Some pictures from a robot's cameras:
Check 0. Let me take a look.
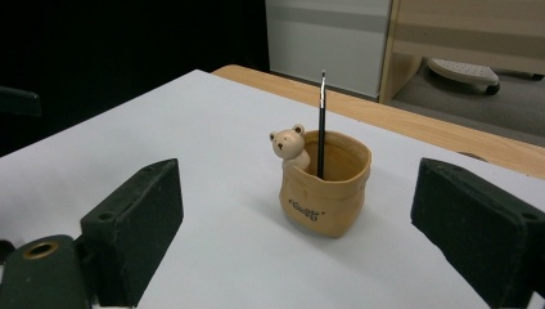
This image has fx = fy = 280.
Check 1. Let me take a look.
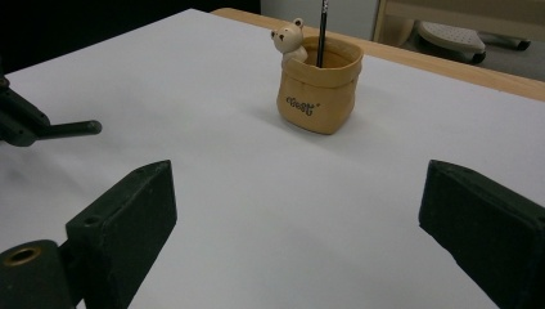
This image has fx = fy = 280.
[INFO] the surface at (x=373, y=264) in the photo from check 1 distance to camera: 8in
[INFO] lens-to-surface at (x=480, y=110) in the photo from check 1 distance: 12in
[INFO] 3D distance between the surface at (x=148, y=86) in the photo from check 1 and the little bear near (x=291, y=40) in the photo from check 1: 9in
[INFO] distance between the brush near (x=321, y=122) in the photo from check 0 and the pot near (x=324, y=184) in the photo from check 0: 3in
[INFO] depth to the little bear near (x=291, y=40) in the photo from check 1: 10in
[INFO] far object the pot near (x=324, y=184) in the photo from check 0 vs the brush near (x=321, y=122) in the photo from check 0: The brush
